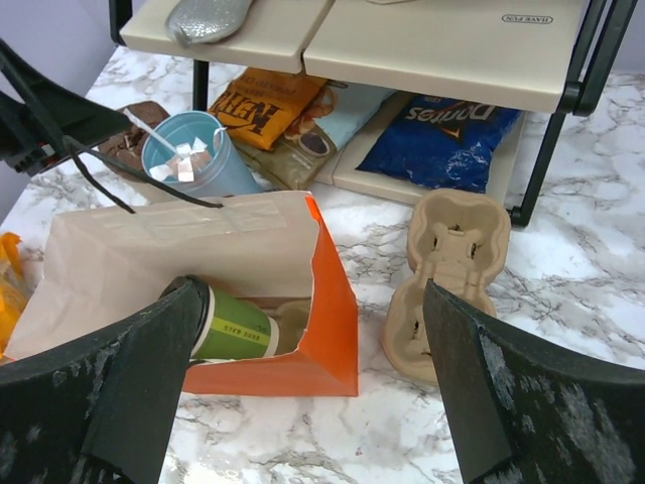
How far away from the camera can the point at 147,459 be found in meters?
0.107

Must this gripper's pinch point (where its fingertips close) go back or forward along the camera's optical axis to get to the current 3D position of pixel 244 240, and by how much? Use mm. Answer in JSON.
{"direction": "forward", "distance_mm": 191}

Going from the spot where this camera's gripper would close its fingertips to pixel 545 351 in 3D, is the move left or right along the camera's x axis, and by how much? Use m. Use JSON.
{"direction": "right", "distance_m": 0.053}

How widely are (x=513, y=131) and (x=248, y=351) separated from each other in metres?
0.446

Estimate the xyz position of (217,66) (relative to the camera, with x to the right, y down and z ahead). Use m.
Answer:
(-0.206, -0.340, 0.752)

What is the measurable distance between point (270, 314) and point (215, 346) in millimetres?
103

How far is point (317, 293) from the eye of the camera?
24.8 centimetres

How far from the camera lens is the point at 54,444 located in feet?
0.232

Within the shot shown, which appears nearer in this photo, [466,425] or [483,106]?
[466,425]

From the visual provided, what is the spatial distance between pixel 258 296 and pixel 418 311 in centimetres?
18.8

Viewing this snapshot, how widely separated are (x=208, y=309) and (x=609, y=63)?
38.8cm

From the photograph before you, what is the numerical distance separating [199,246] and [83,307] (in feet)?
0.341

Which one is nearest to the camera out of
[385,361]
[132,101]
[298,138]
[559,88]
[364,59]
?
[559,88]

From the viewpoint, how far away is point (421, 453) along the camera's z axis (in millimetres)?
425

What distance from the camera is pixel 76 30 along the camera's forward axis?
2.571 ft

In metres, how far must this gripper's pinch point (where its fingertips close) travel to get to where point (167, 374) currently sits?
0.055

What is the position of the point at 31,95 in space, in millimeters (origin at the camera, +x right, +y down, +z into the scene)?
(-245, -124, 326)

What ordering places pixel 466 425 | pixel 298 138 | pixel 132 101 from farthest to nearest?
pixel 132 101 > pixel 298 138 > pixel 466 425

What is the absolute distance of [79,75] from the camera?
31.65 inches

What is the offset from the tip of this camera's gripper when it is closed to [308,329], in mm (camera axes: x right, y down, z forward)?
(-4, 30, 85)

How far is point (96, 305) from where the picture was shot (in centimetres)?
33.6

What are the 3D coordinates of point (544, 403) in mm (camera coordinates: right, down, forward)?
(38, 28, 68)

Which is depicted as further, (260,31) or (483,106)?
(483,106)

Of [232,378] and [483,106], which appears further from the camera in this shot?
[483,106]

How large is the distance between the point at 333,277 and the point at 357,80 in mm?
195

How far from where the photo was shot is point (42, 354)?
8.9cm

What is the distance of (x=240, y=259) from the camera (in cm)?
37.8
